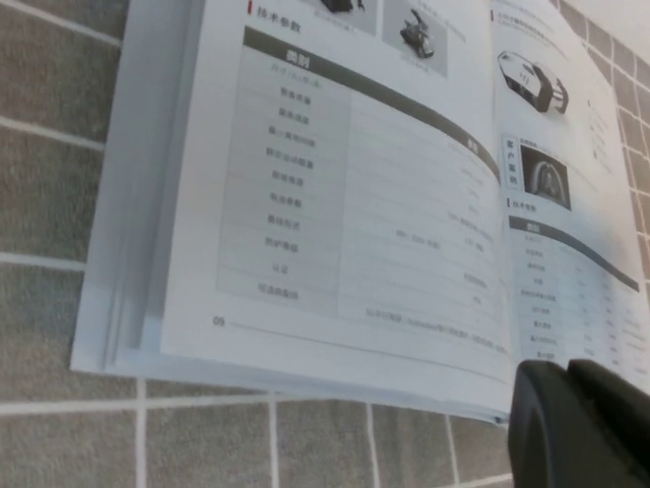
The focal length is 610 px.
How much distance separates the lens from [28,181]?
7.85 inches

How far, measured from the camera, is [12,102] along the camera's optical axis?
0.668ft

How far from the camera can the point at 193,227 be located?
18.8 cm

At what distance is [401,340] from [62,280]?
0.118 meters

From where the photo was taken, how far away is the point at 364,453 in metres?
0.256

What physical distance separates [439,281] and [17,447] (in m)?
0.156

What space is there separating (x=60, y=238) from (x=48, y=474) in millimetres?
73

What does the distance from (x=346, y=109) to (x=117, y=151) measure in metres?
0.086

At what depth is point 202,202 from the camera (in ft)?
0.630

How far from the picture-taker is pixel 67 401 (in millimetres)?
187

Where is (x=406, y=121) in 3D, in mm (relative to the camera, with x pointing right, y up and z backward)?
(33, 52, -253)

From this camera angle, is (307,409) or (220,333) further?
(307,409)

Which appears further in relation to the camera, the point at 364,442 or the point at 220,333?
the point at 364,442

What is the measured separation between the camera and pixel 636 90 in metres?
0.645

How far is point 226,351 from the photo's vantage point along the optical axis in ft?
0.600

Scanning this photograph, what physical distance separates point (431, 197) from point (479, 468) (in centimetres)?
14.2

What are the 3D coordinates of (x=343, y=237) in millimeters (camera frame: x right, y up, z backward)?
(6, 3, -218)

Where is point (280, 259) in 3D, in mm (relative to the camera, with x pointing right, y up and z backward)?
(-15, -4, -201)

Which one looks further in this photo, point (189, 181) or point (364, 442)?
point (364, 442)

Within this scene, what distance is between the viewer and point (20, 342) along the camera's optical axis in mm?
183

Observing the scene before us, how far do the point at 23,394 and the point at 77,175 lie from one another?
2.95 inches
